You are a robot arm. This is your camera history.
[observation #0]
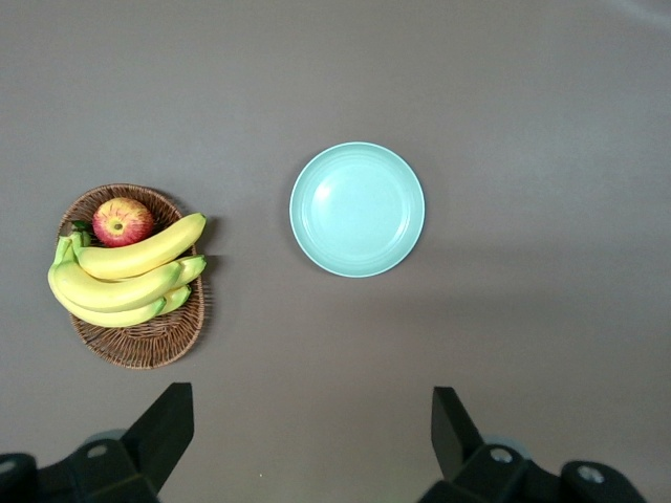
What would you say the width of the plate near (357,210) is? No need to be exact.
200 mm.
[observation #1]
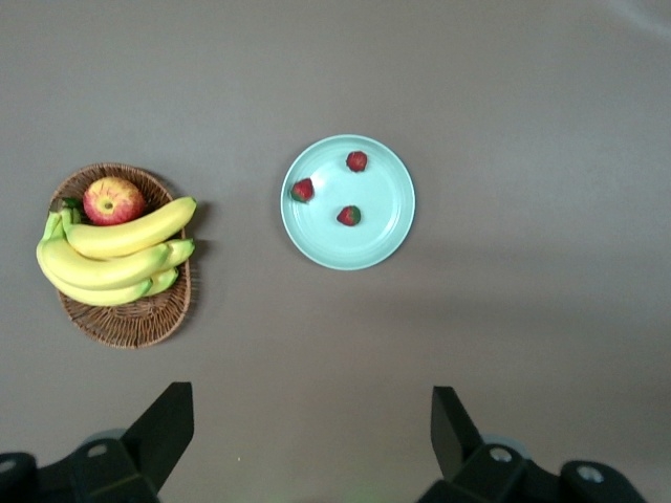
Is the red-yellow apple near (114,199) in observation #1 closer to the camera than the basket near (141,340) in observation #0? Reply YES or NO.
YES.
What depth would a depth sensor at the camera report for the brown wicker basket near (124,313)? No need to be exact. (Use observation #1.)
642 mm.
